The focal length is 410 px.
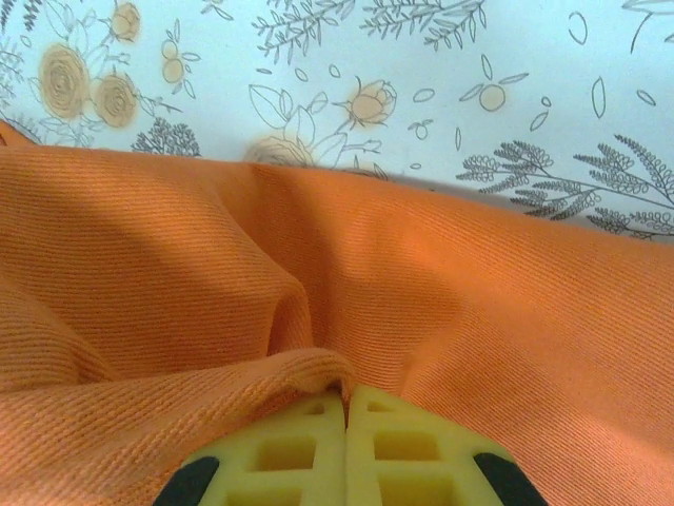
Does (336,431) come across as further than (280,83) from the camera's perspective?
No

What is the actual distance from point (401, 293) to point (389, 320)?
0.012 meters

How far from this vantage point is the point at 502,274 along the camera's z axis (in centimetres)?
12.3

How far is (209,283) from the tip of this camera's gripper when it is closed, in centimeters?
5.4

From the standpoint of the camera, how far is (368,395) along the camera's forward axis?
0.277ft

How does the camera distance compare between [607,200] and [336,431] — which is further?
[607,200]

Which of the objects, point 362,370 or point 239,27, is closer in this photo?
point 362,370

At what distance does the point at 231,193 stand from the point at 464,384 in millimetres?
109

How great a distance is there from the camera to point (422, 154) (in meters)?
0.165

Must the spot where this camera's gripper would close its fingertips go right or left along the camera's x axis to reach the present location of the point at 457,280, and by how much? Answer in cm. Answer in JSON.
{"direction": "right", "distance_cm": 3.8}

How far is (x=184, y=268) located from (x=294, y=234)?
0.053 metres

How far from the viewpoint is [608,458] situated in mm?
134

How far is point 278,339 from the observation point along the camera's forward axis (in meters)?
0.137

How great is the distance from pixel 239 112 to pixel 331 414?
0.157 meters

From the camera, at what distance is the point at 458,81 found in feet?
0.508

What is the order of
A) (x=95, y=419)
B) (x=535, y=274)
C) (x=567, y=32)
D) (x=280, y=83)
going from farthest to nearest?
(x=280, y=83), (x=567, y=32), (x=535, y=274), (x=95, y=419)

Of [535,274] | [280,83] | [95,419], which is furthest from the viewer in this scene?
[280,83]

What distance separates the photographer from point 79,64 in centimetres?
22.3

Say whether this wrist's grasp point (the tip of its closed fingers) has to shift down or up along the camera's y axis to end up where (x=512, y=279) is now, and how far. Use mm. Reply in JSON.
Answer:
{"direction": "up", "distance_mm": 27}

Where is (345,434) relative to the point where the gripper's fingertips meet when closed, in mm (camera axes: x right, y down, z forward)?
(0, -5, -23)

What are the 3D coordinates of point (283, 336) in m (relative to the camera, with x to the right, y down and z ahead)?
(-0.019, 0.028, 0.138)

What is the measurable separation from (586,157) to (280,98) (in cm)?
12.5

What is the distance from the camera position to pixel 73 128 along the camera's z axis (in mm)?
233

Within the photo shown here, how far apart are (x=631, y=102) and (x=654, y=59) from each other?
0.014m

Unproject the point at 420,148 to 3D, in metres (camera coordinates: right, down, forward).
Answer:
(0.032, -0.042, 0.164)

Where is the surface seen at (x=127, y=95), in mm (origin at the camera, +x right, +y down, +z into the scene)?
(-112, -83, 215)

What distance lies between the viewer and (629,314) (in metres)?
0.112
